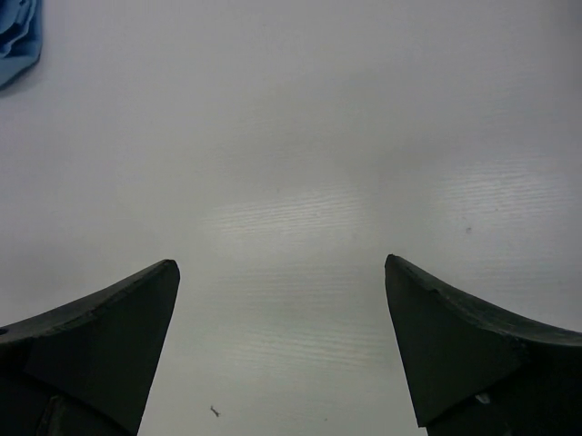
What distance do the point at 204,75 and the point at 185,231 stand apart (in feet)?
0.55

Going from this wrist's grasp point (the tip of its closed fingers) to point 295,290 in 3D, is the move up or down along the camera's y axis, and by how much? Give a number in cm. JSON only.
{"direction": "down", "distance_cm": 4.5}

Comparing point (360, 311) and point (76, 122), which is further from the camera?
point (76, 122)

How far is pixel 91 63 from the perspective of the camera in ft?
1.43

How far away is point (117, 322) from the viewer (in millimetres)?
98

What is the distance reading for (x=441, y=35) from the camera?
306 millimetres

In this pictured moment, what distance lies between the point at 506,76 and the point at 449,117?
0.05 metres

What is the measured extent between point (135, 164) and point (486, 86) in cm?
35.9

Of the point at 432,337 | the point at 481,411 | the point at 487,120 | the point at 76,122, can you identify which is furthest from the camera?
the point at 76,122

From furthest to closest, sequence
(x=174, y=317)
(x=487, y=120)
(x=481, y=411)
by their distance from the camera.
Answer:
(x=174, y=317) → (x=487, y=120) → (x=481, y=411)

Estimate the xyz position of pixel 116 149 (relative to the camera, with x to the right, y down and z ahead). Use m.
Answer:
(-0.207, -0.082, 0.411)

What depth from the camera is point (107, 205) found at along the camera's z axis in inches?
16.15

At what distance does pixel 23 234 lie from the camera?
0.46 metres

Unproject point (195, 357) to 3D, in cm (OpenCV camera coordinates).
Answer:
(-10.0, 13.9, 35.7)

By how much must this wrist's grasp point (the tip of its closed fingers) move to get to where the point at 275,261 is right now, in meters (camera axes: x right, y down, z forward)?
(-0.011, 0.019, 0.186)

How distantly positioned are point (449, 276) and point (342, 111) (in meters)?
0.17

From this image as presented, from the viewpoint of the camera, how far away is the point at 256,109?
0.35m

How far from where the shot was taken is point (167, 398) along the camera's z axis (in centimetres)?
36.5

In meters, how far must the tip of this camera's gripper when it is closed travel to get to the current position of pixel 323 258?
0.17

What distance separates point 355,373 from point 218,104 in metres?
0.29

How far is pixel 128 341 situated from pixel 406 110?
0.28 meters

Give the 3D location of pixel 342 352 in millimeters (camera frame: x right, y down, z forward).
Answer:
(42, 116, 308)

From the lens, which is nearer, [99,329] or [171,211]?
[99,329]

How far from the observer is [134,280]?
11.4 cm

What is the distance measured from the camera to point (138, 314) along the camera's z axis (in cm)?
11.1

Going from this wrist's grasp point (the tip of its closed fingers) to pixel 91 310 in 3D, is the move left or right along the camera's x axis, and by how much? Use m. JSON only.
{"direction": "left", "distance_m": 0.047}

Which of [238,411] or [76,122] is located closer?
[238,411]
